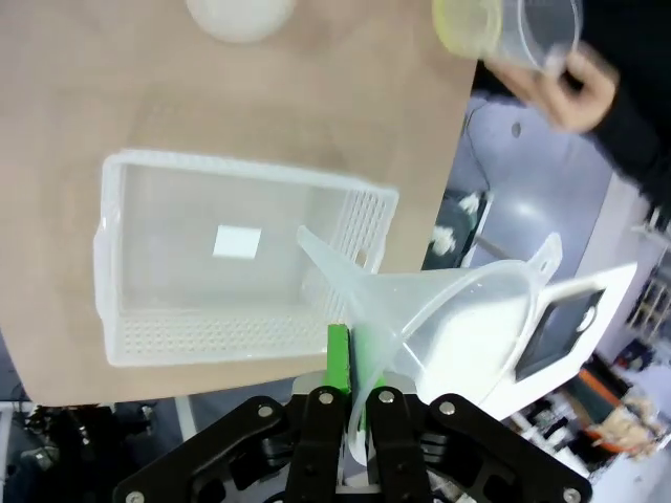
Q: Identify whichever of the surface at 506,226 and the surface at 291,124 lies farther from the camera.
A: the surface at 506,226
Q: Identify the one closer to the camera: the surface at 377,103 or the surface at 526,459.
A: the surface at 526,459
Q: Could you estimate how far the surface at 381,53 is from the camera?
A: 15.0 inches
Q: Straight-line distance, the surface at 377,103 to the surface at 166,414?
A: 60.8 inches
Q: Less than 90 inches between the lens and the surface at 166,414?
A: yes
Q: depth of the surface at 74,413
A: 42.7 inches
